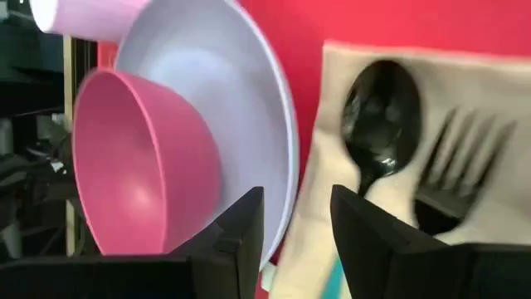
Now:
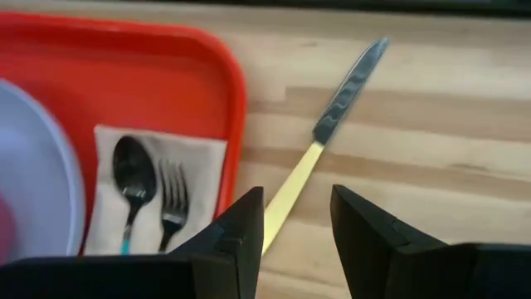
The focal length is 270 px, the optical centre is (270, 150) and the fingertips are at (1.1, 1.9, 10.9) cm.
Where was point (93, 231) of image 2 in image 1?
[305, 194]
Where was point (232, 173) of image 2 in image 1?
out of view
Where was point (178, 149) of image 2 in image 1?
[483, 86]
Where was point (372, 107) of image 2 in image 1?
out of view
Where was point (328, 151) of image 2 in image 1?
out of view
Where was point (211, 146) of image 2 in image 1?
out of view
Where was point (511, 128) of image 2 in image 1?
out of view
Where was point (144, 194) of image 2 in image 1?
[394, 163]
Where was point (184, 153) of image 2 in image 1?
[497, 95]
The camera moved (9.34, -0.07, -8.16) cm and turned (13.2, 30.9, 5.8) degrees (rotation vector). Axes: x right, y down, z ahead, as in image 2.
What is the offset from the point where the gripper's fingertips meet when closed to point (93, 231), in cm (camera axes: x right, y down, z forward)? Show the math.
Same point in image 1: (305, 194)
Lens distortion: small
Without the rotation = (305, 194) rotated by (-13.2, -30.9, -5.8) degrees = (158, 273)
Disparity in x = 158 - 93 = 65 px
Pixels from centre = 158 - 270 = -112 px
Depth = (focal length * move right - pixels from centre * move ahead) / disparity = (270 * 9.34 - (-112) * (-8.16)) / 65 = (2521.8 - 913.92) / 65 = 1607.88 / 65 = 24.7 cm
Right of the camera ~ -16.4 cm
Down from the camera ~ 7.5 cm
From the fingertips = (right, down, depth) - fingertips = (-16.4, 7.5, 24.7) - (1.1, 1.9, 10.9) = (-17.5, 5.6, 13.8) cm
Between the fingers? no
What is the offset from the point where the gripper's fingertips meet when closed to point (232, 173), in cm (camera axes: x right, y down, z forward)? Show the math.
Same point in image 1: out of view, so can't triangulate
Estimated depth ~ 21.6 cm
Right of the camera = (x - centre x) * depth / focal length = (232 - 270) * 21.6 / 270 = -3.0 cm
Down from the camera = (y - centre y) * depth / focal length = (173 - 150) * 21.6 / 270 = 1.8 cm
From the fingertips = (right, down, depth) - fingertips = (-3.0, 1.8, 21.6) - (1.1, 1.9, 10.9) = (-4.1, -0.1, 10.7) cm
Between the fingers? no
